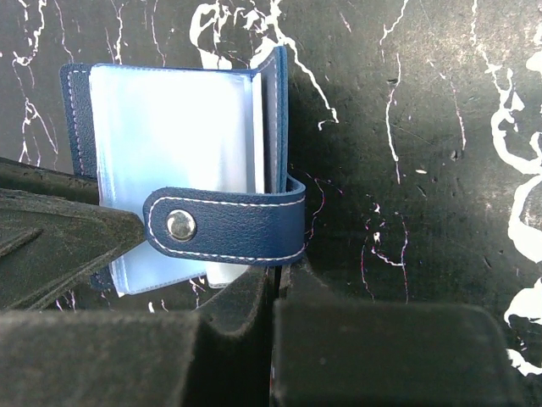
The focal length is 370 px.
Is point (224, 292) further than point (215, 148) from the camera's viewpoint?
No

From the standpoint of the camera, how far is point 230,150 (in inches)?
4.91

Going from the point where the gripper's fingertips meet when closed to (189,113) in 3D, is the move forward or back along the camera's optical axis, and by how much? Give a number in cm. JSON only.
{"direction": "back", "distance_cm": 2.5}

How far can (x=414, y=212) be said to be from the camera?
15.9 cm

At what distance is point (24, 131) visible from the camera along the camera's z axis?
0.873 ft

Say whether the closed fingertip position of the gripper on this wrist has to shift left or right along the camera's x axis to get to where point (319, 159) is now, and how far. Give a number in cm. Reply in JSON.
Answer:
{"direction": "right", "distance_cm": 1.9}

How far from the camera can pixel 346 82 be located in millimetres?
160

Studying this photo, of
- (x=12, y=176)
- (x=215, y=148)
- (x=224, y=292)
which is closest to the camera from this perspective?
(x=224, y=292)

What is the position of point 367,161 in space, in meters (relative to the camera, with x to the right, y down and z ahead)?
(0.044, -0.019, 0.163)

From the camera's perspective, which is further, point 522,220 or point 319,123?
point 319,123

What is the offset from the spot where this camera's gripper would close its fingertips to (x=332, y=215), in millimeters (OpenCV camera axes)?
(25, -13, 28)

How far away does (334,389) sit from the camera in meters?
0.029

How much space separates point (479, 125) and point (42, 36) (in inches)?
9.98

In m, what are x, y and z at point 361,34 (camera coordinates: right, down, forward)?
(0.038, -0.072, 0.153)

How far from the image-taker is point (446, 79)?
0.142 meters

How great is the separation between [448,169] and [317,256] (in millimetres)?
75

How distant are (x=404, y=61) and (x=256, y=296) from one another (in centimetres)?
11.6

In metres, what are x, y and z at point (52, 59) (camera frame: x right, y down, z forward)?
(-0.135, -0.089, 0.238)

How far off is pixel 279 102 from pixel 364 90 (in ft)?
0.213

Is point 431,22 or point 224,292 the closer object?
point 224,292

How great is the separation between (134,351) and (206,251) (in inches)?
3.09

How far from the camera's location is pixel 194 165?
12.7 cm

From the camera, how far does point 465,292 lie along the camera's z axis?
0.512 ft

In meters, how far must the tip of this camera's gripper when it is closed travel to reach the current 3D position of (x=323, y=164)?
0.049

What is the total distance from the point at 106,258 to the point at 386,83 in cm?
13.1

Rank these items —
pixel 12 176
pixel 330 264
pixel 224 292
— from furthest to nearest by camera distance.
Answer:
pixel 330 264, pixel 12 176, pixel 224 292

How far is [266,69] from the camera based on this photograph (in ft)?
0.379
